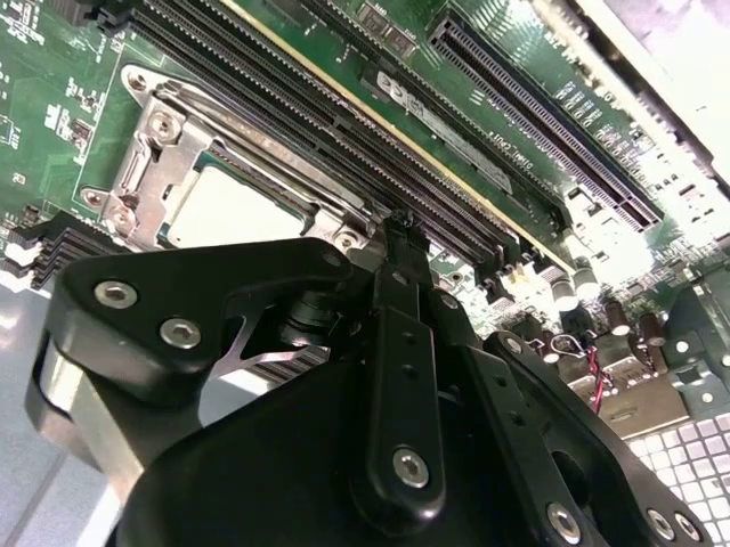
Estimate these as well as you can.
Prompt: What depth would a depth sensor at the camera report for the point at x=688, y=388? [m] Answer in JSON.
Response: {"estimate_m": 0.16}

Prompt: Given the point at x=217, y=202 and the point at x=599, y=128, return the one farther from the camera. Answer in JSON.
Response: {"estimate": "point at x=217, y=202"}

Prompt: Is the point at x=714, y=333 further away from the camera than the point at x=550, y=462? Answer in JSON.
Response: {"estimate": true}

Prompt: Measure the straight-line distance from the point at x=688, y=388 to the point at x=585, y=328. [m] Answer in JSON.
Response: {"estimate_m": 0.04}

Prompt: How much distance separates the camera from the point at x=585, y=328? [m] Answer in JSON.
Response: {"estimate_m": 0.17}

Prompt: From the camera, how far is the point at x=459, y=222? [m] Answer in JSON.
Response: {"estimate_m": 0.15}

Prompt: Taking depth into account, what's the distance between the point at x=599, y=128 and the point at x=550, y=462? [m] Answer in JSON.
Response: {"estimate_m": 0.10}

